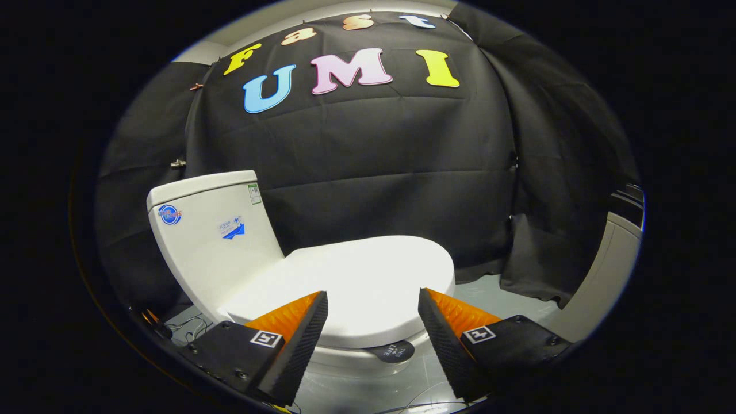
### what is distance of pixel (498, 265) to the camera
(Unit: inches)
31.6 inches.

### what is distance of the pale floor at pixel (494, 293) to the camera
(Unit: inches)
26.2 inches.

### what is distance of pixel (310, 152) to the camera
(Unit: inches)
27.8 inches.

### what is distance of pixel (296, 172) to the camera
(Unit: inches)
28.7 inches.

